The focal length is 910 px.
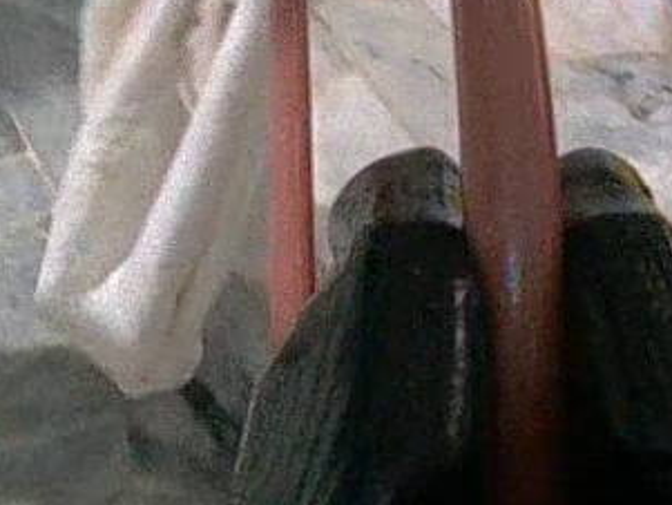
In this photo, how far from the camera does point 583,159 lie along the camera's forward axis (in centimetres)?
7.9

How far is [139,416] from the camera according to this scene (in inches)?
28.87

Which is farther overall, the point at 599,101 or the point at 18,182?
the point at 599,101

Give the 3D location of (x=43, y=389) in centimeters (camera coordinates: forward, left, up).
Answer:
(72.8, 21.7, -10.2)

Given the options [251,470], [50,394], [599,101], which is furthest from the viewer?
[599,101]

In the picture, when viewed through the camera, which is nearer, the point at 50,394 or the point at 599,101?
the point at 50,394

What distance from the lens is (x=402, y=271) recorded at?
0.066 metres

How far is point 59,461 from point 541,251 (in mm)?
696

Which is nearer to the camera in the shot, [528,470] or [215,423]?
[528,470]

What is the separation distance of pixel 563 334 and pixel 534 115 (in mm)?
19

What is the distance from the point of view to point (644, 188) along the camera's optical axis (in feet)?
0.251

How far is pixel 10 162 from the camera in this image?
78.6cm

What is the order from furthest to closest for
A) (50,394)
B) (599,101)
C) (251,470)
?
(599,101), (50,394), (251,470)

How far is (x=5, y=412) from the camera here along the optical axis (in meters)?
0.718

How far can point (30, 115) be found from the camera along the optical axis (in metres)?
0.805

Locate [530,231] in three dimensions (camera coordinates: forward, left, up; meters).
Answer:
(0.069, -0.015, 0.002)

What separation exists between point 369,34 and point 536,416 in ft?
2.836

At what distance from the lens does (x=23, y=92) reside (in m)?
0.811

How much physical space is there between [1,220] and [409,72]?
392mm

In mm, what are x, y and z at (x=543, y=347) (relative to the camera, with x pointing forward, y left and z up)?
(66, -15, -7)

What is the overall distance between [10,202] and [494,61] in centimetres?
75.1

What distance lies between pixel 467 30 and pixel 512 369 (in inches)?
1.22

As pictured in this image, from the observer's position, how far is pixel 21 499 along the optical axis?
70.0cm
